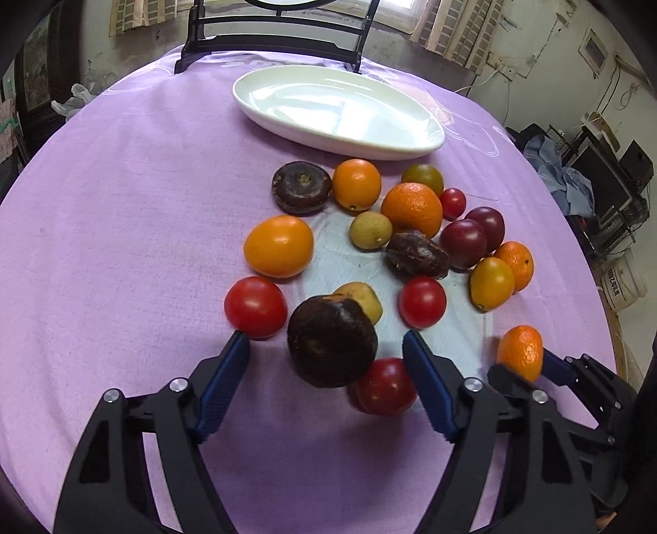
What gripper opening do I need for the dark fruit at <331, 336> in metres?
It's about 0.038 metres across.
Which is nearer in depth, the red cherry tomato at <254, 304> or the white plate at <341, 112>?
I'd say the red cherry tomato.
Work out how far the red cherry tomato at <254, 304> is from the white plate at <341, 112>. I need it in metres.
Straight line: 0.270 metres.
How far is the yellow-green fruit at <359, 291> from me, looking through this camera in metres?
The camera is 0.130 metres from the yellow-green fruit at <359, 291>.
